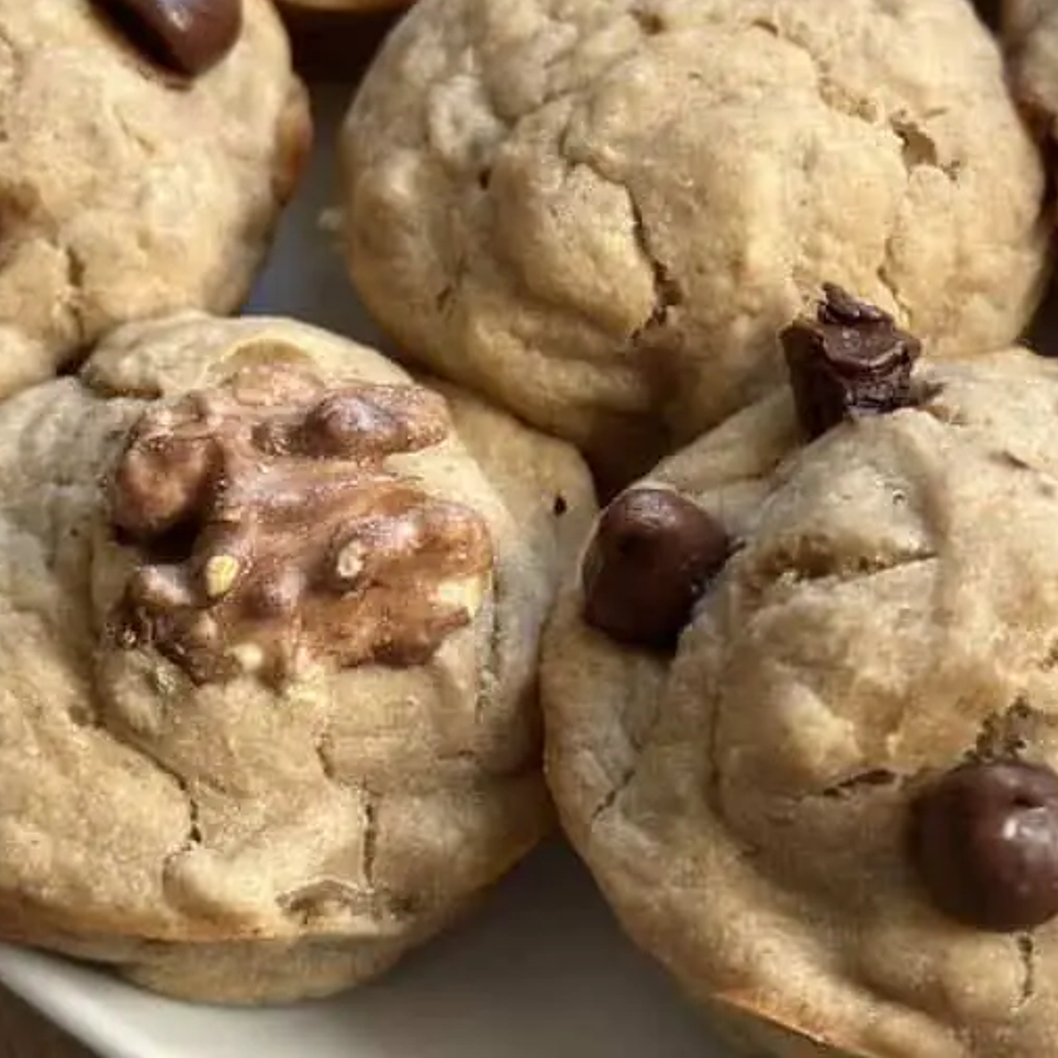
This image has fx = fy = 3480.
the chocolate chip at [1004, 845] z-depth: 22 cm.
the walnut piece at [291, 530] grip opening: 2 cm.
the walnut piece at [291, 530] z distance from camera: 24 cm.
